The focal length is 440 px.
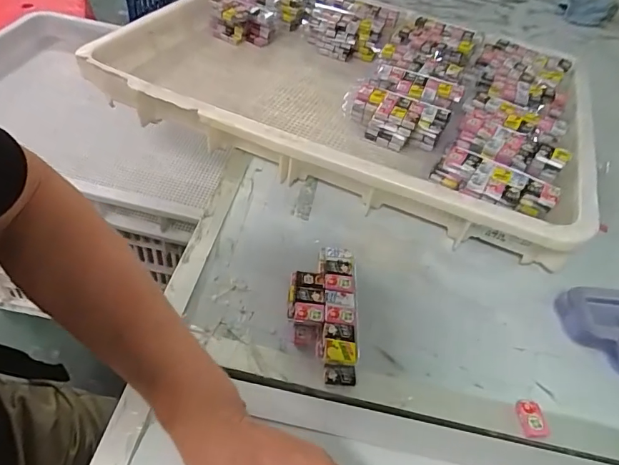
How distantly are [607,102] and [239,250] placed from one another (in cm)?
82.7

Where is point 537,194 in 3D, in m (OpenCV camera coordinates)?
(0.231, -0.039, 0.455)

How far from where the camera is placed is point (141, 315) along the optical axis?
0.893ft

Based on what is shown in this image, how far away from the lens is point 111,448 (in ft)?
1.016

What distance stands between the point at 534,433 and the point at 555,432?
21 millimetres

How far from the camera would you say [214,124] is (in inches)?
19.37

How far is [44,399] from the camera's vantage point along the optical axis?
41.0cm

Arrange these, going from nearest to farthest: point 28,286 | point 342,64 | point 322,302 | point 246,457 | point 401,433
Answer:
1. point 246,457
2. point 28,286
3. point 401,433
4. point 322,302
5. point 342,64

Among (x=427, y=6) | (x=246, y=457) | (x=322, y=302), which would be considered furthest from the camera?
(x=427, y=6)

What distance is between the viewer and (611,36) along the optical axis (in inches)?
40.38

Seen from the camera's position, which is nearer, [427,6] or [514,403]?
[514,403]

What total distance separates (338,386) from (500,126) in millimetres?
371

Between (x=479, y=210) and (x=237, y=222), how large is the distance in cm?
24.4

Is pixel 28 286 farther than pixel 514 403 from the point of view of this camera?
No

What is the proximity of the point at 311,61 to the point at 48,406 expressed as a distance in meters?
0.570

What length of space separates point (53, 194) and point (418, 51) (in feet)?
1.845

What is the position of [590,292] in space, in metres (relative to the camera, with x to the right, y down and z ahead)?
(0.266, 0.056, 0.428)

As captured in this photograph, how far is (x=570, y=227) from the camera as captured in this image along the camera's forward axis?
0.420 metres

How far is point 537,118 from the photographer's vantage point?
0.557 metres

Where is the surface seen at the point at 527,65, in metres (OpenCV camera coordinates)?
(0.328, -0.251, 0.667)

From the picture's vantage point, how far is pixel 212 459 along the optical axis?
0.251 meters

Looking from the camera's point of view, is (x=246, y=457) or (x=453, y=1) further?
(x=453, y=1)

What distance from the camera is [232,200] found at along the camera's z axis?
0.495 meters
